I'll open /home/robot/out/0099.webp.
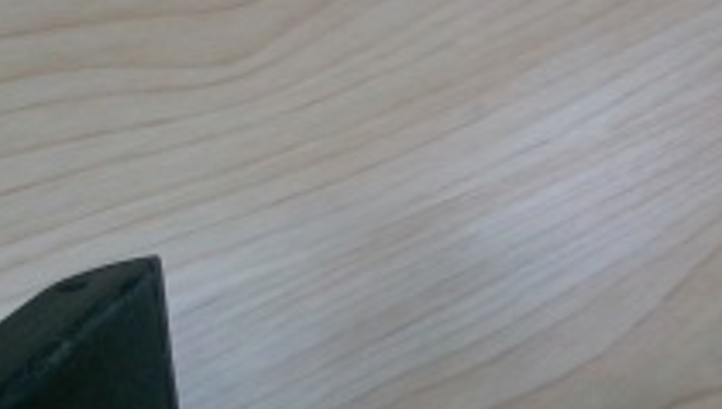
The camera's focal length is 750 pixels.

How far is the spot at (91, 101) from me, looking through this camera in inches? 5.9 inches from the camera.
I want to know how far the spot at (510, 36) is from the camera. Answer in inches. It's roughly 6.4 inches from the lens.
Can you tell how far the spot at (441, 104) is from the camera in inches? I'd estimate 5.9 inches.
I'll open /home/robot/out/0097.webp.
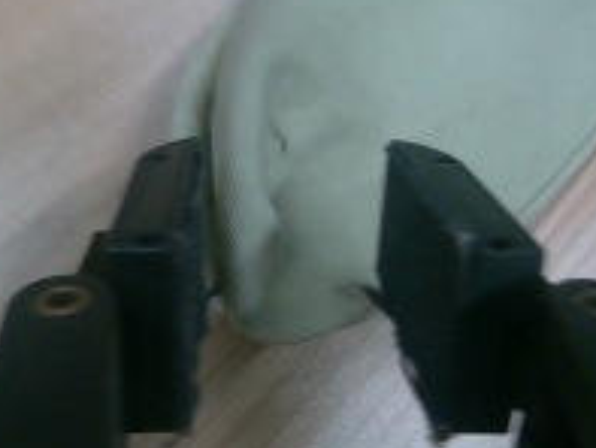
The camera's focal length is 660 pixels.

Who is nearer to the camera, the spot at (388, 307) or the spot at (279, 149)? The spot at (388, 307) is nearer.
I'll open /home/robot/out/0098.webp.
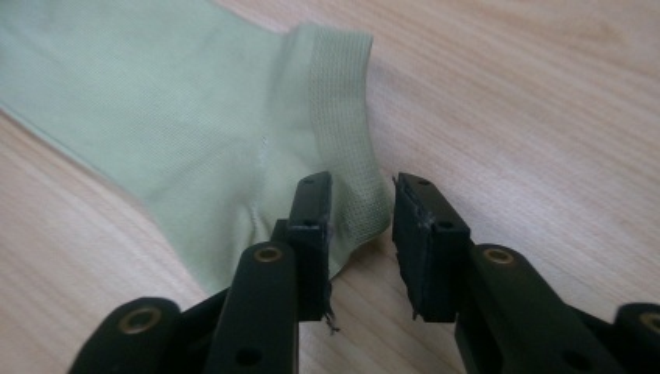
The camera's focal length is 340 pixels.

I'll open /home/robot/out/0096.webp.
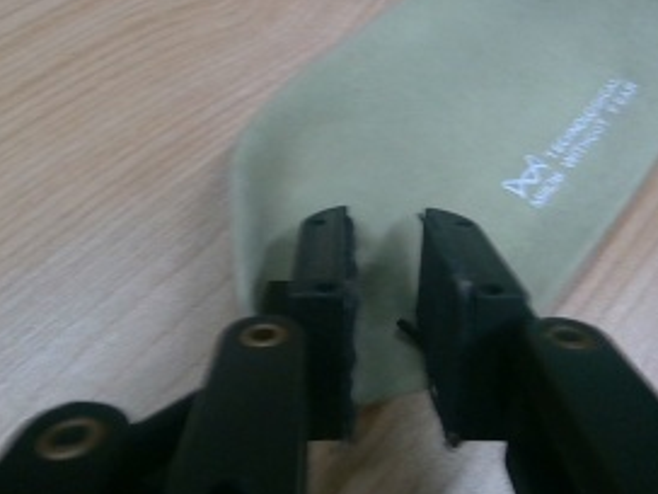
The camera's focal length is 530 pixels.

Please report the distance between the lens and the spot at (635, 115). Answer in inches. Estimated at 4.7 inches.
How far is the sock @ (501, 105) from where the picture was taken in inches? Somewhere near 4.6 inches.
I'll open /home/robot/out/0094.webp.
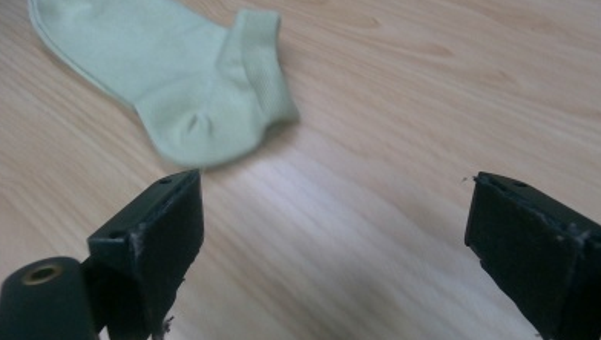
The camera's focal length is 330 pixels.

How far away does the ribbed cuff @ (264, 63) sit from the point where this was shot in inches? It's about 6.9 inches away.
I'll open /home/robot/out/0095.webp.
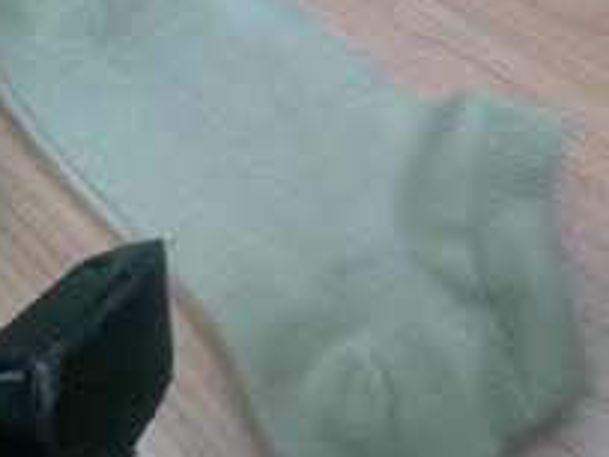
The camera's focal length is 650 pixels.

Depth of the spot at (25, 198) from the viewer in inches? That's 6.9 inches.
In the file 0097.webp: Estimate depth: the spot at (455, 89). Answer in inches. The camera is 5.5 inches from the spot at (455, 89).
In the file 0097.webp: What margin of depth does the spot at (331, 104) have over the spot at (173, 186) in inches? About 1.7 inches further away.
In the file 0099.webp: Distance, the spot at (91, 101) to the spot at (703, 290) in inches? Straight line: 4.7 inches.
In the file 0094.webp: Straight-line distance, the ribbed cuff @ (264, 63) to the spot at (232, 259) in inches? My estimate is 4.0 inches.
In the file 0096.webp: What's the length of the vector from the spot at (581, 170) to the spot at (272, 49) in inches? It's about 3.1 inches.
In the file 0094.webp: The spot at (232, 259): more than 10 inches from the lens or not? No.
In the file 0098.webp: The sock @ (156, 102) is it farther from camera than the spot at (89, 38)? No.
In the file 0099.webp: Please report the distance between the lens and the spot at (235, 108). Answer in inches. It's roughly 5.9 inches from the lens.
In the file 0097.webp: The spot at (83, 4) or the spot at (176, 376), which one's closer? The closer one is the spot at (176, 376).
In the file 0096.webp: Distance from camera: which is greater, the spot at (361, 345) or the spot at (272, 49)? Looks like the spot at (272, 49).
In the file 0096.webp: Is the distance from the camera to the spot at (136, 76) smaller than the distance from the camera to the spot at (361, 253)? No.
